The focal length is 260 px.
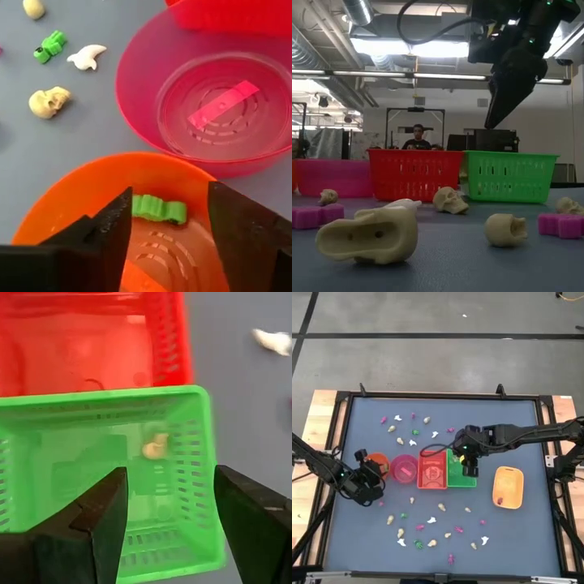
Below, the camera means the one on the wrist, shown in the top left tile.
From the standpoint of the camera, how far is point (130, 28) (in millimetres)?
243

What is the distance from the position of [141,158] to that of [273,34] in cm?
12.6

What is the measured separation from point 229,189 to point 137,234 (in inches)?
3.10

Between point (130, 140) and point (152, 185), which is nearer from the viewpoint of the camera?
point (152, 185)

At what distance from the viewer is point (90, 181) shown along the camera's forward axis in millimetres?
137

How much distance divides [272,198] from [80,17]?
24.9 centimetres

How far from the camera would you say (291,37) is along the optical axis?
16.6 cm

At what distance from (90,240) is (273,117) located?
0.475 feet

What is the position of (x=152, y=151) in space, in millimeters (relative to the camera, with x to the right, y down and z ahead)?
(4, 4, 181)

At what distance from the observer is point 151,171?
133 mm

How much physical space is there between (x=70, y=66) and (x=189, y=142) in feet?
0.463

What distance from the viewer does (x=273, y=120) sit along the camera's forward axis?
16.4 centimetres

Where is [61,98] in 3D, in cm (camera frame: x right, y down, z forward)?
(-6.8, -3.8, 20.9)

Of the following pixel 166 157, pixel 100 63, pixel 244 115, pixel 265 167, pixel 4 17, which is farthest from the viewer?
pixel 4 17

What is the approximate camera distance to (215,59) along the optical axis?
0.194 m

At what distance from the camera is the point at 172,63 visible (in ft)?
0.636

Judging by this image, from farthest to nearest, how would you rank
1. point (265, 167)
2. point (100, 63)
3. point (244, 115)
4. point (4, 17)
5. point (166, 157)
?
point (4, 17) → point (100, 63) → point (244, 115) → point (265, 167) → point (166, 157)

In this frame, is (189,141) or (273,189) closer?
(273,189)

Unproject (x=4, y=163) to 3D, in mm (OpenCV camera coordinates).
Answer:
(-117, 14, 213)

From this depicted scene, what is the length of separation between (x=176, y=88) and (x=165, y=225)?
99 millimetres

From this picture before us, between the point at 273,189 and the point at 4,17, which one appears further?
the point at 4,17

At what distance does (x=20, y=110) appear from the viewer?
23.5cm

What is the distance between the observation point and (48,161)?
20.1 cm
